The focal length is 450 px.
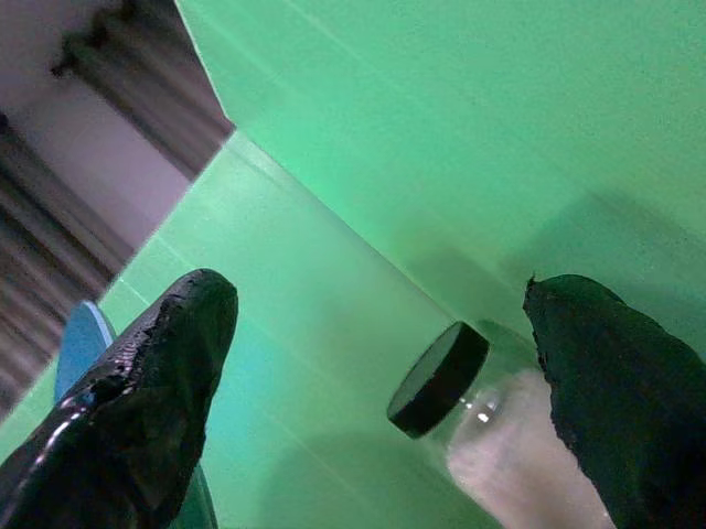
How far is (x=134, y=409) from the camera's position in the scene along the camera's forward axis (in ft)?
0.20

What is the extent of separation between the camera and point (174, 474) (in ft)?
0.22

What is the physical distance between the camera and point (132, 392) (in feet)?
0.20

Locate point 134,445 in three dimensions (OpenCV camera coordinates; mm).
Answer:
(-30, 25, 61)

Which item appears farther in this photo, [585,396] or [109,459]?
[585,396]

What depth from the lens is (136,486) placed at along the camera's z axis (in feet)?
0.20

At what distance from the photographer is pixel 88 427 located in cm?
5.7

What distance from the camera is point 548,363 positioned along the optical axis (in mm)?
92

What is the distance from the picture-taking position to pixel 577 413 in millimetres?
81

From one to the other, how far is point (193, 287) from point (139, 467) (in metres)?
0.04

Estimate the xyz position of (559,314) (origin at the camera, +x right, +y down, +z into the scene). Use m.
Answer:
(0.041, 0.010, 0.087)

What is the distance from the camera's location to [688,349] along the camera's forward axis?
0.227ft

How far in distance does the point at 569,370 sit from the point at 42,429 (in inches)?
3.37

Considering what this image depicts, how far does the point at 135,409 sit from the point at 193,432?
0.01m

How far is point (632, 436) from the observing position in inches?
2.64

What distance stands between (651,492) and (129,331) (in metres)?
0.08

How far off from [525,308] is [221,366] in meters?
0.07

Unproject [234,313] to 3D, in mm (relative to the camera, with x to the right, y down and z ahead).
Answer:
(-26, 12, 101)
